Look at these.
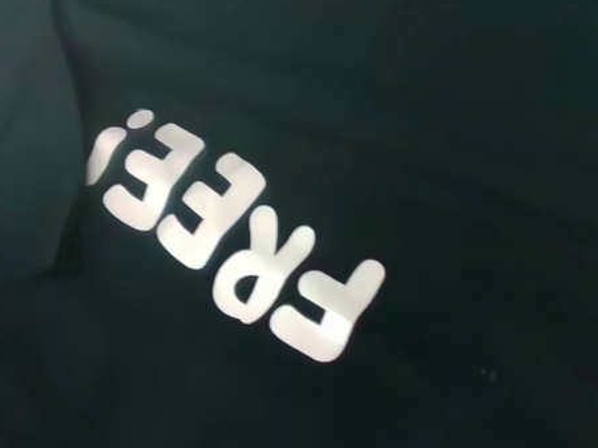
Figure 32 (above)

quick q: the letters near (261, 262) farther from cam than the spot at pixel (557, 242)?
Yes
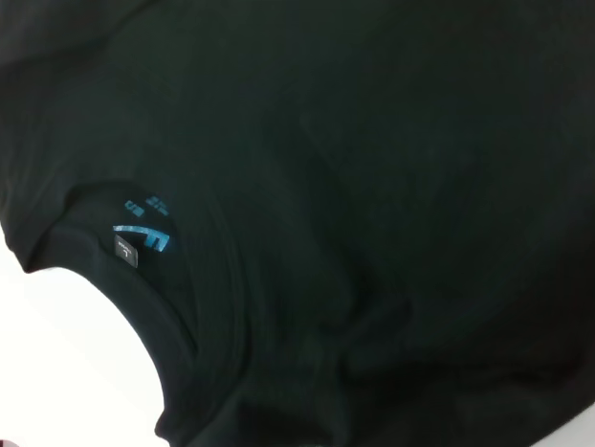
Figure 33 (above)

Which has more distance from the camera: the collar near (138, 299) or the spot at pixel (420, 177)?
collar near (138, 299)
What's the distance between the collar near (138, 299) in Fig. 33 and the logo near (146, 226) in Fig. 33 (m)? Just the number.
0.033
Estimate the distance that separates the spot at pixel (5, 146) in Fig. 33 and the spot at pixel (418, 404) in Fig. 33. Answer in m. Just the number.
0.269
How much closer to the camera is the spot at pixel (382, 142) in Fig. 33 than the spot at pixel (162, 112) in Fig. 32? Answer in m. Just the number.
0.187
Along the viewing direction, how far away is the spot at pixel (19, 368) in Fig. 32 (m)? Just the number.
0.376
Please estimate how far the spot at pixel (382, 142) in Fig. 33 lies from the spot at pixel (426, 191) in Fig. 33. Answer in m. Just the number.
0.026
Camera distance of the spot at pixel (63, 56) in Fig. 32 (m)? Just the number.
0.424
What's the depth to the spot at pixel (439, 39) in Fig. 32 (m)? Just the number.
0.350
